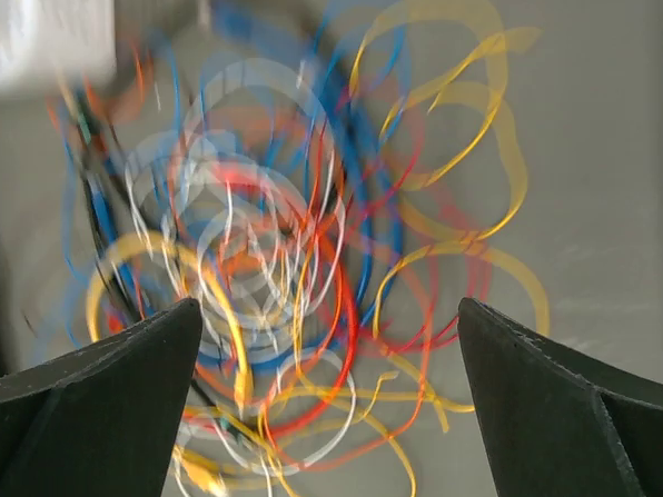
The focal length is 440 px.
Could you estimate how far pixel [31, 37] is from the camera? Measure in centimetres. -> 40.3 centimetres
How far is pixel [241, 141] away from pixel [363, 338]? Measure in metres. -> 0.178 metres
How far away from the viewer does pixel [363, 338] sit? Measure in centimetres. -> 31.7 centimetres
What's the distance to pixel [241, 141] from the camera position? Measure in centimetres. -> 34.2 centimetres
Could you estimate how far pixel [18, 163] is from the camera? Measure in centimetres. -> 42.5 centimetres
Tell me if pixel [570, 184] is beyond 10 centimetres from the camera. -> yes
